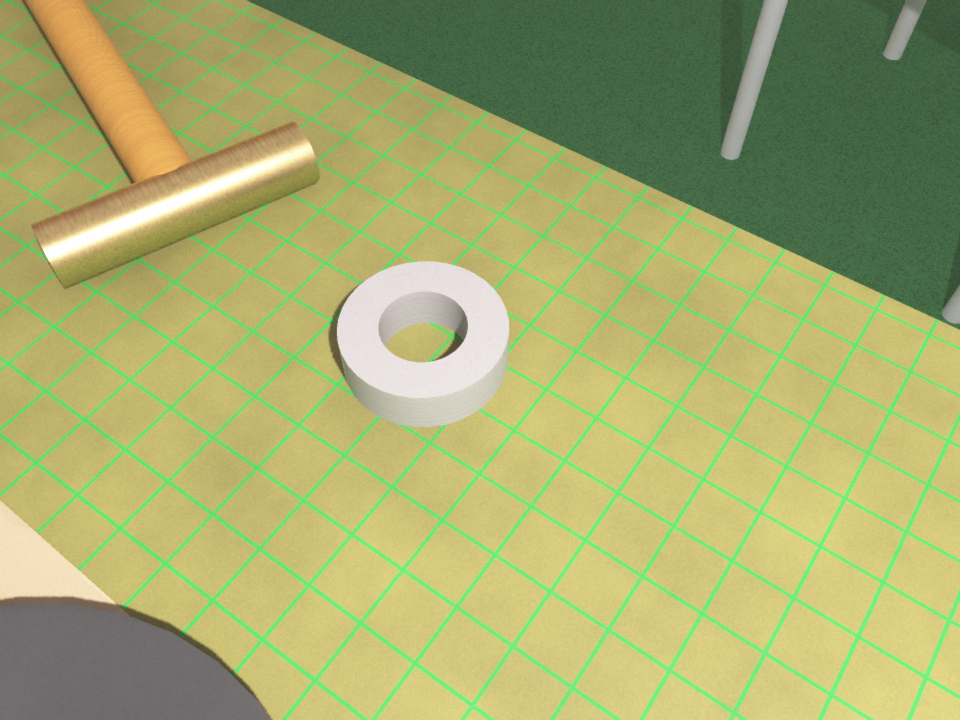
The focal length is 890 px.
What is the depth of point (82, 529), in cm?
29.3
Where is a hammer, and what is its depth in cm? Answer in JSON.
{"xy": [152, 160], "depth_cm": 35.8}
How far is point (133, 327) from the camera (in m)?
0.341
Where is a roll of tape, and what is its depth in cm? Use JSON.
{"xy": [424, 383], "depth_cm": 30.4}
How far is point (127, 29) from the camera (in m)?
0.451
